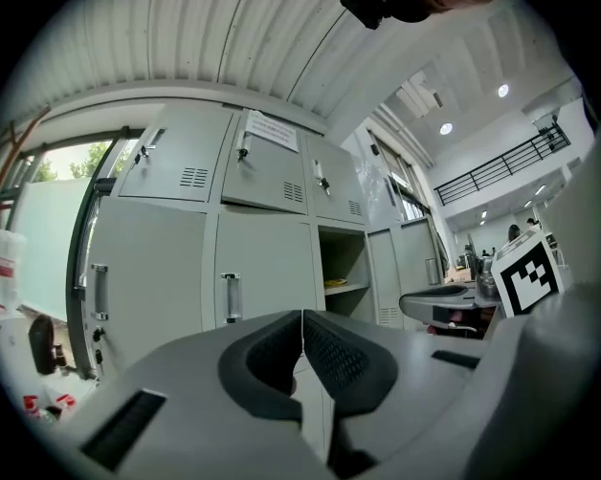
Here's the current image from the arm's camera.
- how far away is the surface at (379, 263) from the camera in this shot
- 0.5 meters
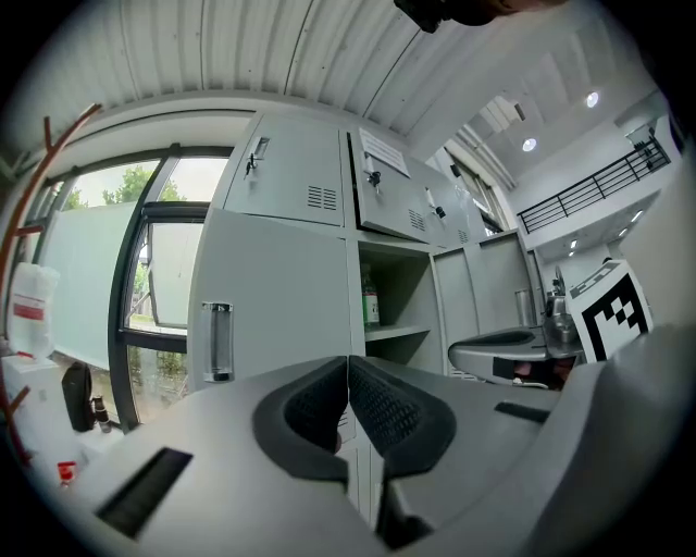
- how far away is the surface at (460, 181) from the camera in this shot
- 2.0 meters
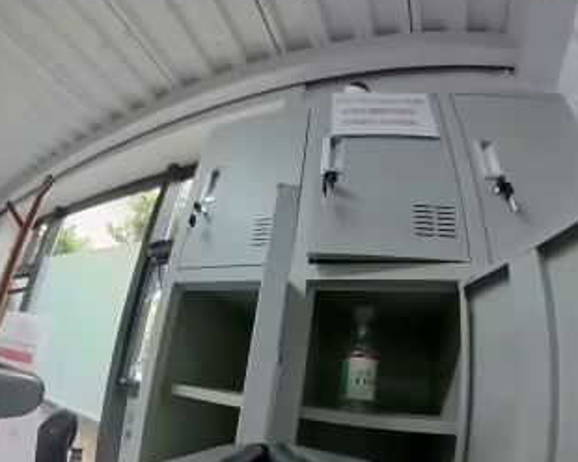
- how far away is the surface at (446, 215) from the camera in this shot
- 0.5 meters
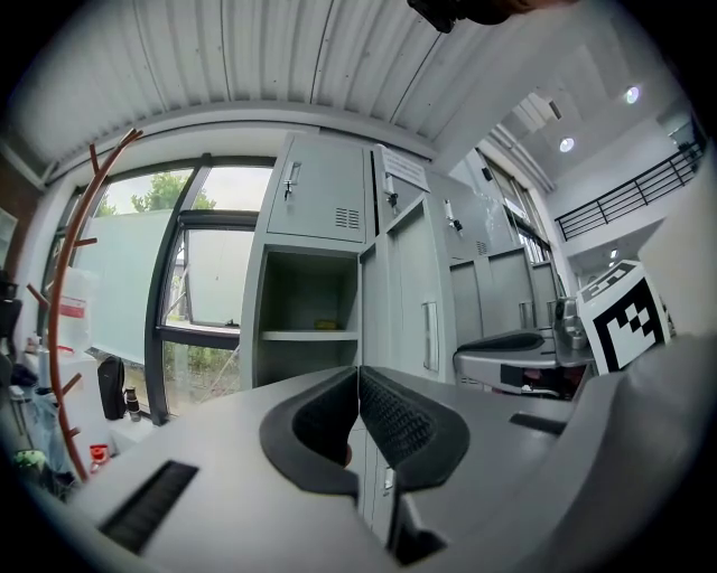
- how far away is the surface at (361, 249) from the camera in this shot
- 0.5 meters
